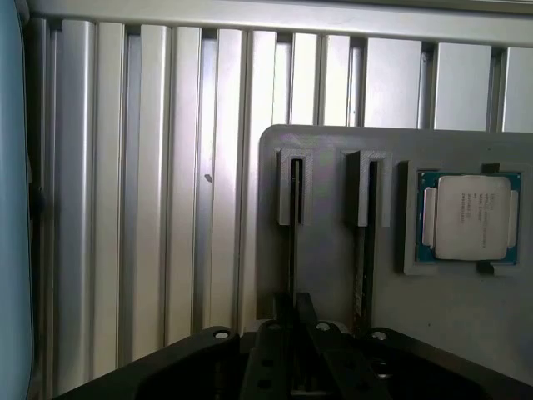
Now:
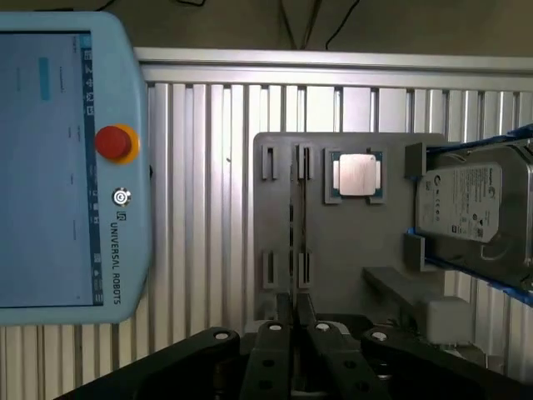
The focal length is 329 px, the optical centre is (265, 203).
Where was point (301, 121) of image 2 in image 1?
[351, 103]
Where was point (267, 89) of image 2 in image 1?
[290, 40]
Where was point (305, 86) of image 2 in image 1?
[364, 37]
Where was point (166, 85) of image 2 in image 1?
[85, 24]
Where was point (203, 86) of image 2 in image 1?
[162, 29]
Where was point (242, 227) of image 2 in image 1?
[233, 311]
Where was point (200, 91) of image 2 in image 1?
[155, 38]
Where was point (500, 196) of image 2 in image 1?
out of view
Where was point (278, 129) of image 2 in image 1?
[309, 119]
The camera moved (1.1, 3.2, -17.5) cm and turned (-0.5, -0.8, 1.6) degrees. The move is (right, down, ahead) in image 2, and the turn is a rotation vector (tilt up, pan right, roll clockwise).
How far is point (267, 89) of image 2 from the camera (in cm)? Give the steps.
In image 1: (290, 40)
Lens distortion: small
With the camera's turn undone = (290, 40) rotated by (0.5, 0.8, -1.6) degrees = (290, 36)
Shift in y = 36 − 89 = -53 px
Pixels from centre = 36 − 203 = -167 px
Depth = (focal length × move down − pixels from centre × move ahead) ÷ shift = (329 × 3.2 − (-167) × (-17.5)) ÷ (-53) = (1052.8 − 2922.5) ÷ (-53) = -1869.7 ÷ (-53) = 35.3 cm
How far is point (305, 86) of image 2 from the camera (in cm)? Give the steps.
In image 1: (364, 37)
Lens distortion: small
With the camera's turn undone = (364, 37) rotated by (0.5, 0.8, -1.6) degrees = (365, 30)
Shift in x = 365 − 305 = 60 px
Pixels from centre = 365 − 265 = 100 px
Depth = (focal length × move right − pixels from centre × move ahead) ÷ shift = (329 × 1.1 − 100 × (-17.5)) ÷ 60 = (361.9 − (-1750)) ÷ 60 = 2111.9 ÷ 60 = 35.2 cm
